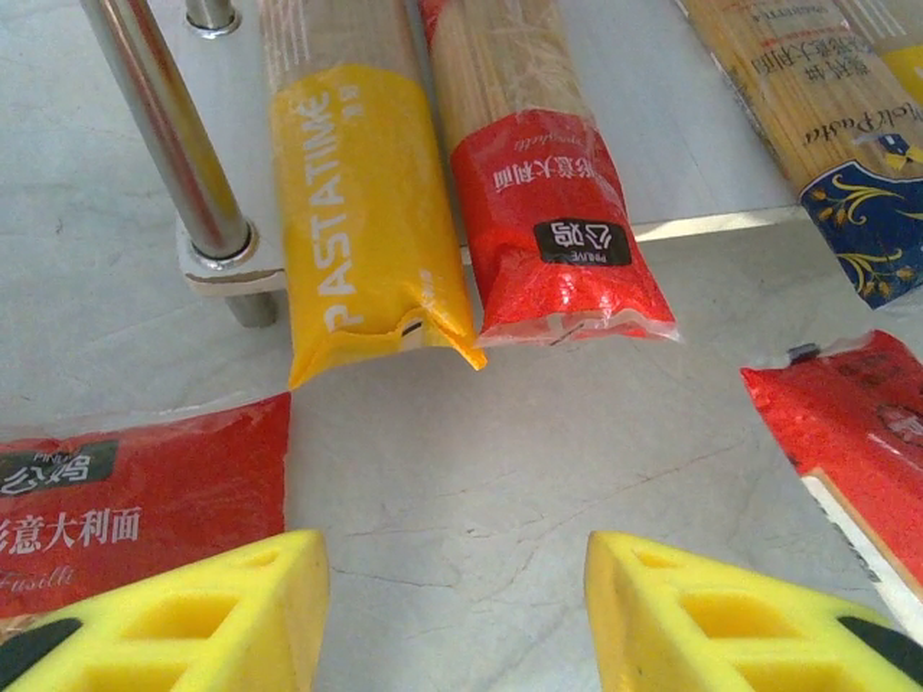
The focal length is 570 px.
How far is it, along the gripper's heading, from the fingertips to the dark label at pixel <568, 241>?
150 mm
distance gripper fingertips→the red pack at pixel <104, 511>?
191 mm
If you want to line up with the yellow spaghetti pack at pixel <372, 260>, is it a left or a right move?
Left
What's the approach-axis offset to the yellow spaghetti pack at pixel <372, 260> from the fingertips?
141 mm
Test item: indicate whether the dark label at pixel <568, 241> is located left or right of the gripper.
Right
Please tell me if, in the camera image, the end effector must shift up or down to be aimed at the dark label at pixel <568, 241>.
Up
